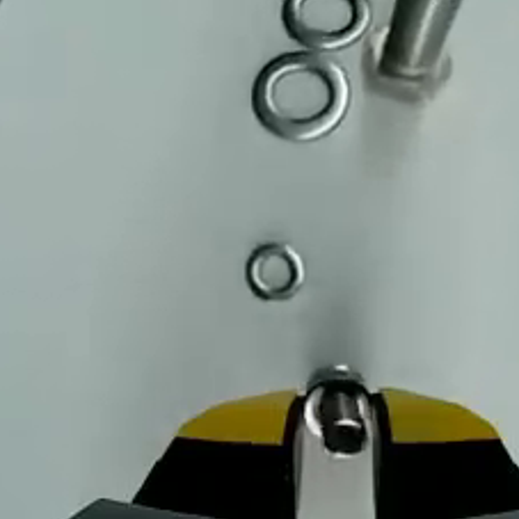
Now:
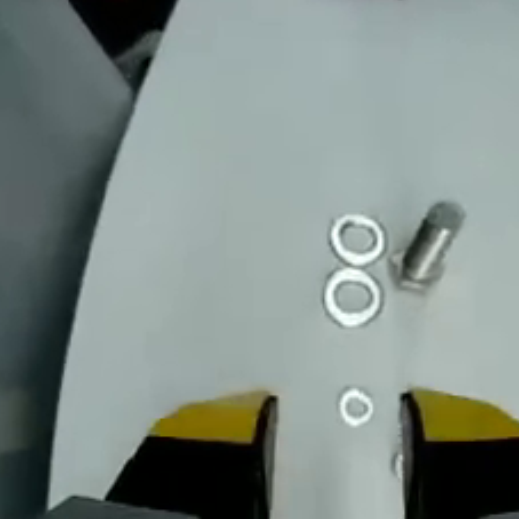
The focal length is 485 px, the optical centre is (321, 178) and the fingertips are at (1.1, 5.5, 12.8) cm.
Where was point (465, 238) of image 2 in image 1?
[472, 10]
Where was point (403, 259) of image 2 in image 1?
[385, 41]
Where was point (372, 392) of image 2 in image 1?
[308, 249]
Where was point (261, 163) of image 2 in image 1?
out of view
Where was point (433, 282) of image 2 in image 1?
[428, 84]
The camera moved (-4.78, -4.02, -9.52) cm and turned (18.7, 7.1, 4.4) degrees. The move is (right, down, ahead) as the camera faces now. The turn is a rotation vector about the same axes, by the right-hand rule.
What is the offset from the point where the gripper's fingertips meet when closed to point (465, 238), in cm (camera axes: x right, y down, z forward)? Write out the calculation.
Match in image 1: (472, 10)
Lens distortion: too large to triangulate
Depth by eye ~ 30.6 cm
Right of the camera ~ 9.4 cm
Down from the camera ~ 3.9 cm
From the fingertips = (right, down, depth) - fingertips = (9.4, 3.9, 30.6) - (1.1, 5.5, 12.8) = (8.3, -1.6, 17.8) cm
Would closing now pinch that exact spot? no
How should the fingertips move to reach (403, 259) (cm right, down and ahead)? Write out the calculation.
Match in image 1: (385, 41)
Lens distortion: small
With the camera's turn undone = (385, 41) rotated by (-18.7, -7.1, -4.4) degrees = (319, 201)
Shift in x = 319 - 403 = -84 px
Pixels from centre = 319 - 321 = -2 px
Depth = (focal length * move right - pixels from centre * move ahead) / shift = (485 * (-4.78) - (-2) * (-9.52)) / (-84) = (-2318.3 - 19.04) / (-84) = -2337.34 / (-84) = 27.8 cm
Right of the camera = (x - centre x) * depth / focal length = (403 - 321) * 27.8 / 485 = 4.7 cm
Down from the camera = (y - centre y) * depth / focal length = (259 - 178) * 27.8 / 485 = 4.6 cm
From the fingertips = (right, down, depth) - fingertips = (4.7, 4.6, 27.8) - (1.1, 5.5, 12.8) = (3.6, -0.9, 15.0) cm
Would closing now pinch that exact spot? no
